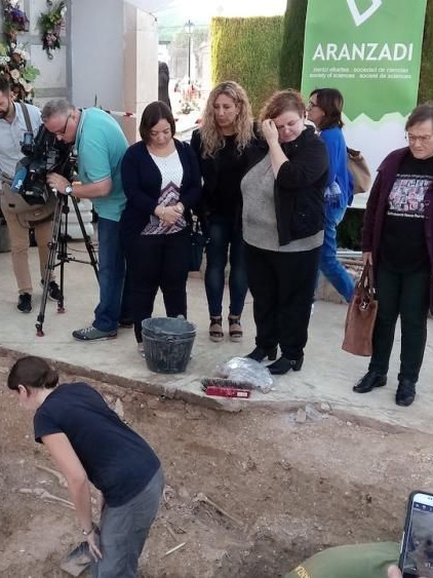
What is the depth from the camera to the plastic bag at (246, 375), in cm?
458.6
